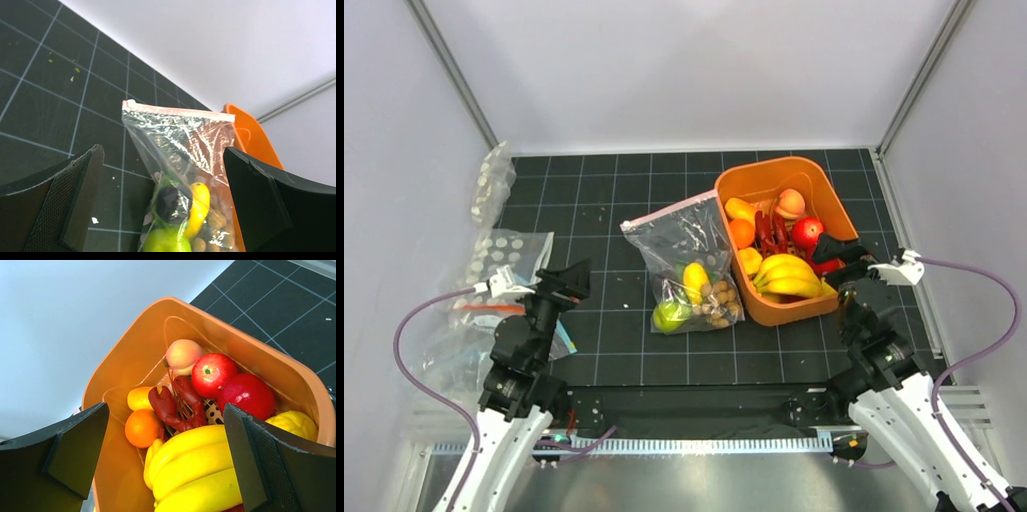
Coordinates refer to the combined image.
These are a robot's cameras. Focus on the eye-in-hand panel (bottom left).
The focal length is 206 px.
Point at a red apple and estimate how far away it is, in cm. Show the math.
Pixel: (212, 373)
Endpoints: (196, 390), (226, 356)
Size in the image = √((226 - 196)² + (390 - 356)²) = 45 px
Actual size ≈ 7.5 cm
Distance = focal length × actual size / size in the image = 206 × 7.5 / 45 = 34.3 cm
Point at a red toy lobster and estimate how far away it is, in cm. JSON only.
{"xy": [179, 404], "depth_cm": 40.8}
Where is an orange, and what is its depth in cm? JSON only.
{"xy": [142, 428], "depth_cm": 36.8}
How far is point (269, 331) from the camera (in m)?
0.409
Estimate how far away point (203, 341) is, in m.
0.408
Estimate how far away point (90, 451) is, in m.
0.117
